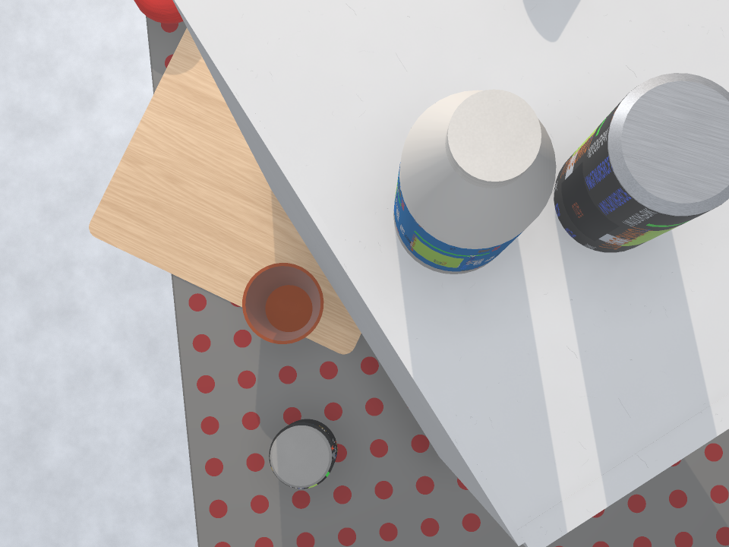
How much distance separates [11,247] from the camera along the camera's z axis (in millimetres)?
1842

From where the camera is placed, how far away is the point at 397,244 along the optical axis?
21.82 inches

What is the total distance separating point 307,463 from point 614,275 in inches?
21.45

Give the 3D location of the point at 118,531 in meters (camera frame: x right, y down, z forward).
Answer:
(-0.381, 0.398, 1.802)

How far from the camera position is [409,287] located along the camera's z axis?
55.2cm

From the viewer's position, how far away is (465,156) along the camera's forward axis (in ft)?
1.22

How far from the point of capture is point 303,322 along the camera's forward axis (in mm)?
1161

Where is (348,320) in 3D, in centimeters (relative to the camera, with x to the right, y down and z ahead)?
(-1.6, 4.7, 116.5)

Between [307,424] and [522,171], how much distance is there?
2.360 ft

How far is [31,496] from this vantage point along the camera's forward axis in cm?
180.7

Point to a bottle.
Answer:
(471, 179)

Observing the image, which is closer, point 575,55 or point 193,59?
point 575,55

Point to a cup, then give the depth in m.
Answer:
(282, 303), 1.163 m

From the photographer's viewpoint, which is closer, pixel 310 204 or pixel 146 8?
pixel 310 204

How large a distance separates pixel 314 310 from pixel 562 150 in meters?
0.61

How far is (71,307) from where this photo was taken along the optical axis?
1.83 meters

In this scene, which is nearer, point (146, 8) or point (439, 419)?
point (439, 419)

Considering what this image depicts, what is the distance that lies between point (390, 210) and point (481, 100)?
0.606ft

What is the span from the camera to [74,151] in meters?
1.85
